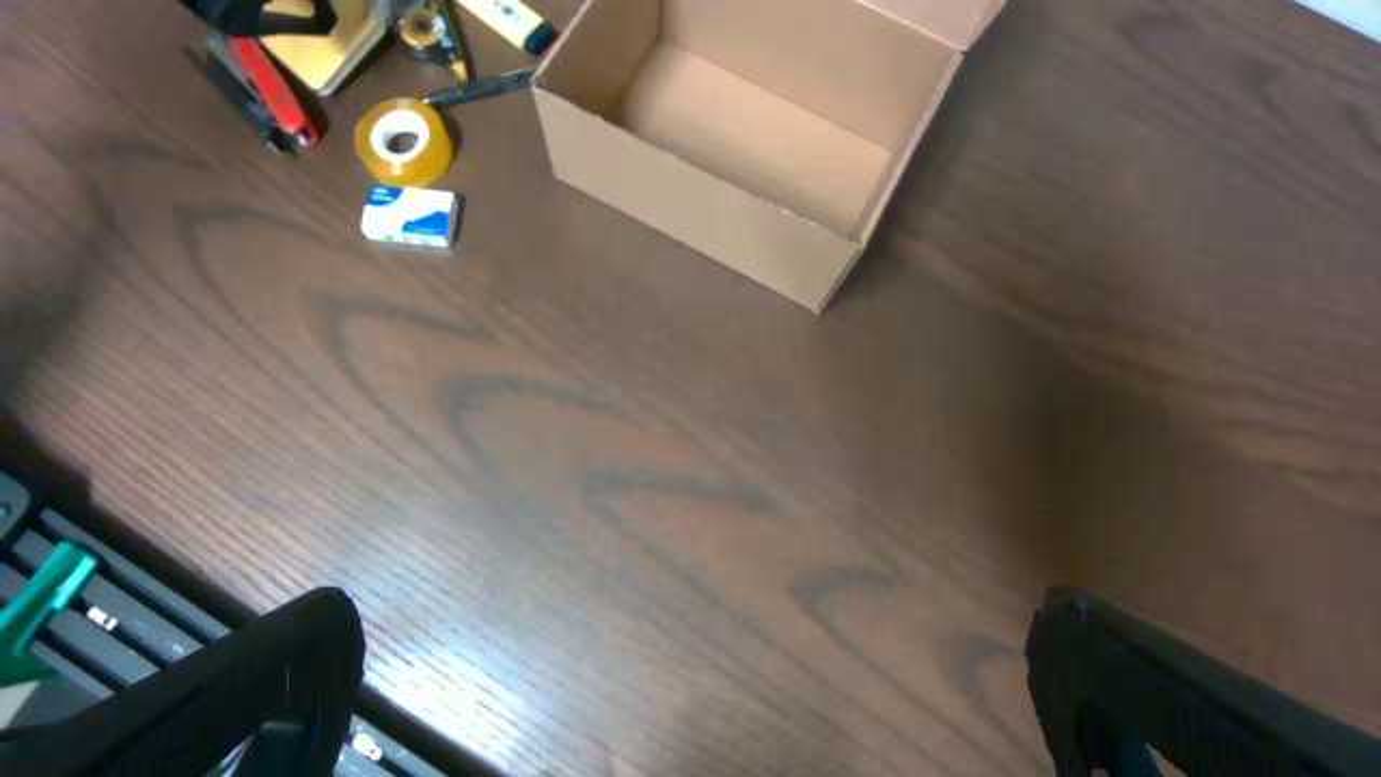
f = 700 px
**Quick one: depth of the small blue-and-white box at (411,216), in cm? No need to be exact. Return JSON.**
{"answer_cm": 43}

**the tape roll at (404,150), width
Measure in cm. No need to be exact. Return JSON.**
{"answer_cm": 6}

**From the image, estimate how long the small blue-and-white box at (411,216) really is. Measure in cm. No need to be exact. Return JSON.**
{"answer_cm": 6}

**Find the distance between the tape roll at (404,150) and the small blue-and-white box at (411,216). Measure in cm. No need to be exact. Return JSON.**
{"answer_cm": 5}

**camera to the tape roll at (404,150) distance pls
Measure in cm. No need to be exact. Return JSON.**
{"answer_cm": 45}

